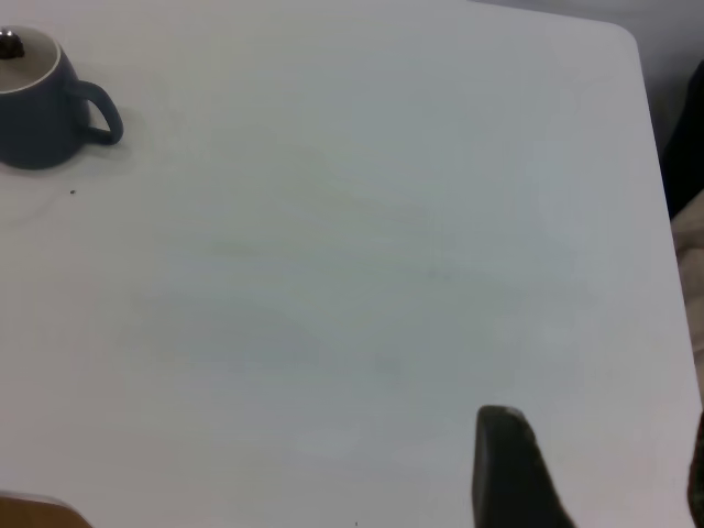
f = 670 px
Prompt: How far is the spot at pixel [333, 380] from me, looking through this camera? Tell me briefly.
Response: The spot at pixel [333, 380] sits 496 millimeters from the camera.

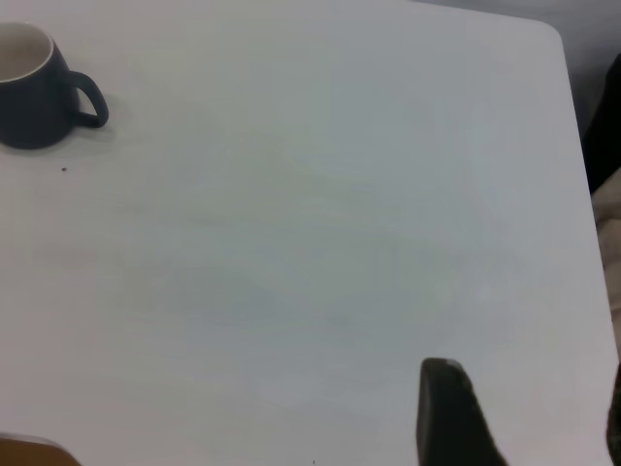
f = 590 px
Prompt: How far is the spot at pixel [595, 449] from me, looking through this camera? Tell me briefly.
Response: The spot at pixel [595, 449] sits 473 millimeters from the camera.

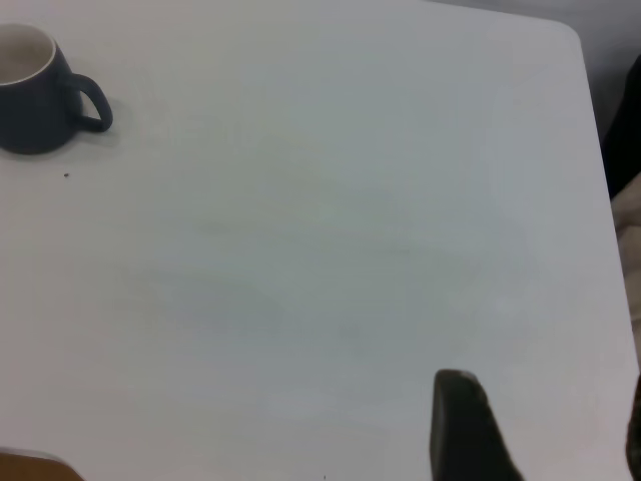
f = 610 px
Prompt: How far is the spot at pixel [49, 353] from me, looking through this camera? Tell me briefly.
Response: The spot at pixel [49, 353] sits 473 millimeters from the camera.

